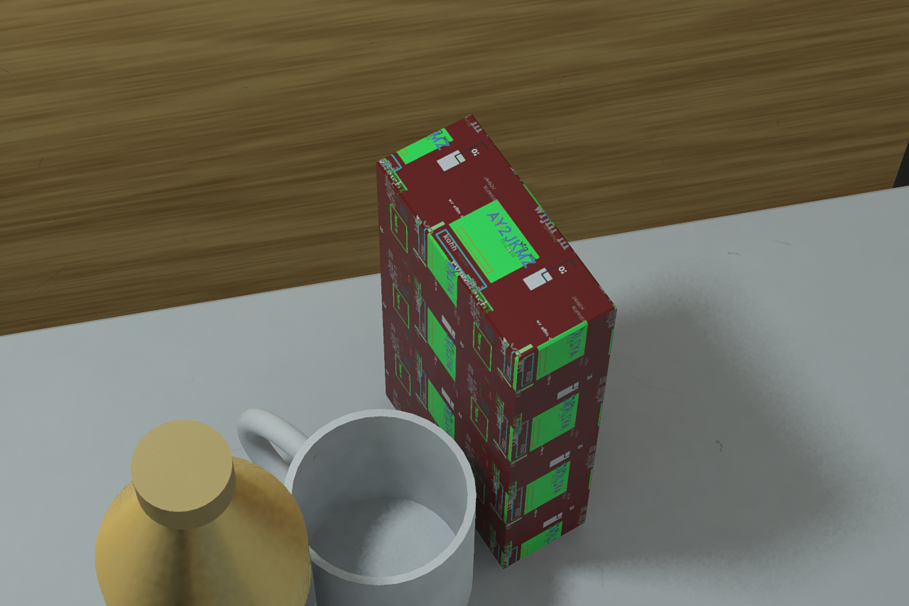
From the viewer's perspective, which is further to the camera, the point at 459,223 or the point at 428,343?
the point at 428,343

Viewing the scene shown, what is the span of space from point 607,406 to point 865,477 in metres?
0.107

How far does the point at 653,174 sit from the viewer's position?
1210mm

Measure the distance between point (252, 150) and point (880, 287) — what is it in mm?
359

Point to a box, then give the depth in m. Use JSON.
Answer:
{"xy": [493, 333], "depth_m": 0.697}

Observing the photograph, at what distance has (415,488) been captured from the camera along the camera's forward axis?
83.6cm

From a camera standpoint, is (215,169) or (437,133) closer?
(437,133)

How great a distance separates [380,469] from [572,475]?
78 millimetres

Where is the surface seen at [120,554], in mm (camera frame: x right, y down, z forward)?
(-104, 78, 665)

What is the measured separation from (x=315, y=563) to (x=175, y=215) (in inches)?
16.82

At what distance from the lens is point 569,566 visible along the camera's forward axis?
33.04 inches

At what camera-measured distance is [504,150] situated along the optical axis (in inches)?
45.56

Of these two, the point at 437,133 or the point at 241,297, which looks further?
the point at 241,297

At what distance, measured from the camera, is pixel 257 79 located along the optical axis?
3.471ft

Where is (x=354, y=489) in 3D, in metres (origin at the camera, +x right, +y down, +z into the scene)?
(-0.039, 0.073, 0.838)

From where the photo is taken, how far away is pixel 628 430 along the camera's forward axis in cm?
86.9

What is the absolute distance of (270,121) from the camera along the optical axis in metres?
1.091

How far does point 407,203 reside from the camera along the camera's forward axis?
0.716 m
